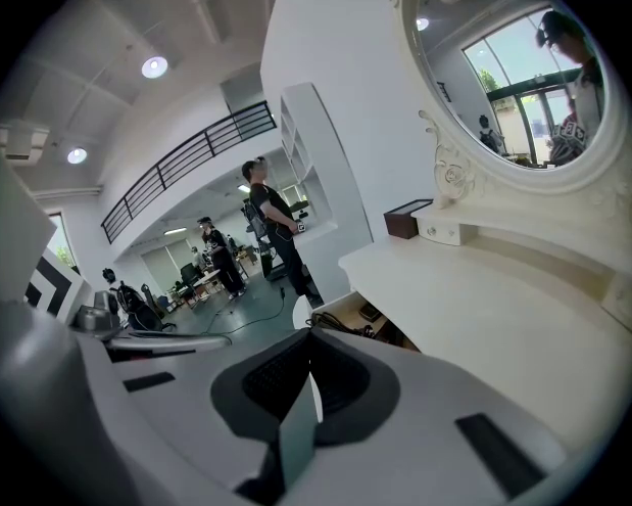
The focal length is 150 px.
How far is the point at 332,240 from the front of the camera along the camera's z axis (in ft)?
3.788

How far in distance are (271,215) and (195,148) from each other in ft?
9.961

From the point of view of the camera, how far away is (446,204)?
15.72 inches

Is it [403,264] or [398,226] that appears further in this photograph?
[398,226]

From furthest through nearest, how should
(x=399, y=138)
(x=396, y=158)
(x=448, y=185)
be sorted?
(x=396, y=158) → (x=399, y=138) → (x=448, y=185)

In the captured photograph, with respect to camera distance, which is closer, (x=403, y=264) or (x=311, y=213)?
(x=403, y=264)

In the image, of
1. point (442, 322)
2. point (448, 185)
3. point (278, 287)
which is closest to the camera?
point (442, 322)

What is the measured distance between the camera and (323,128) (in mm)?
913

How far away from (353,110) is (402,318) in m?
0.974

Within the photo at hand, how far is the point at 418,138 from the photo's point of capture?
422 mm

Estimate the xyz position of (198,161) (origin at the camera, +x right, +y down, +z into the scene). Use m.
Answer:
(-2.434, -1.917, 2.447)

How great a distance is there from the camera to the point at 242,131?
2.500m

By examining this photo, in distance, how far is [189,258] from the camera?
11.245 ft

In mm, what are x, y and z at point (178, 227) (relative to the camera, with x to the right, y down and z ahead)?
(-3600, -668, 3192)

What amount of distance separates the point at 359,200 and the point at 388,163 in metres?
0.454

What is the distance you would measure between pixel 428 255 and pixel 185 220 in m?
4.817

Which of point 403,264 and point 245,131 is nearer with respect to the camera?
point 403,264

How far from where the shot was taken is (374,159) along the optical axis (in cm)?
73.8

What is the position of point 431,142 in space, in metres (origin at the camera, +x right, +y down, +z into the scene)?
(0.383, -0.363, 0.376)

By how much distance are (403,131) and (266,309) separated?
2.135m

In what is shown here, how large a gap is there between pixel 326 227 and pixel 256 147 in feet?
8.426

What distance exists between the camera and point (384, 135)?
570mm

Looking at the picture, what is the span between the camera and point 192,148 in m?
2.338
